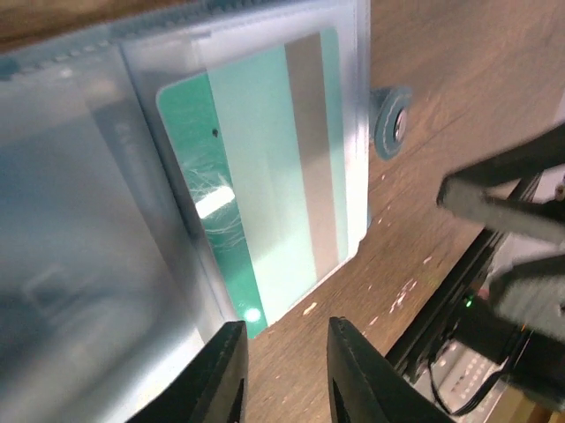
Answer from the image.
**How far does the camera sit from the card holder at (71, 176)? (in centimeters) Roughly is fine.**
Approximately 7 cm.

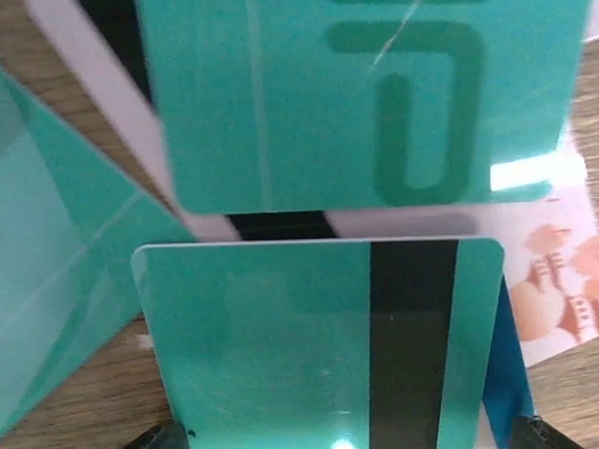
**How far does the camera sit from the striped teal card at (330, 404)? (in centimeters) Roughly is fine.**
Approximately 9 cm.

